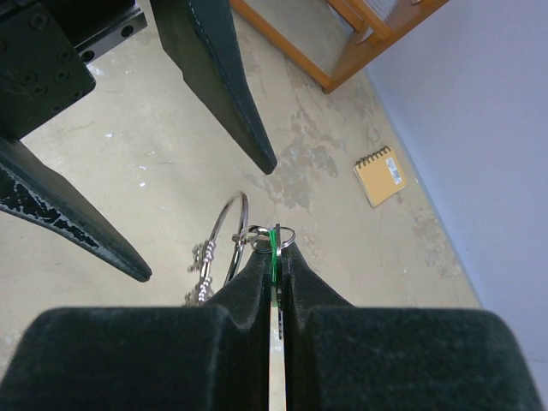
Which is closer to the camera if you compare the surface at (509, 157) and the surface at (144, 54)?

The nearer one is the surface at (144, 54).

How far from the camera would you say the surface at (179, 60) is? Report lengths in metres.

Roughly 0.138 m from the viewpoint.

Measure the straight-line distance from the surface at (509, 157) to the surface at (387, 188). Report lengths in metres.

~0.206 m

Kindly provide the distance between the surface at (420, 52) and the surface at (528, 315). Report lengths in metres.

The distance is about 0.556 m.

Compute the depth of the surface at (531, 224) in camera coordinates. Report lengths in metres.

I'd say 0.587 m.

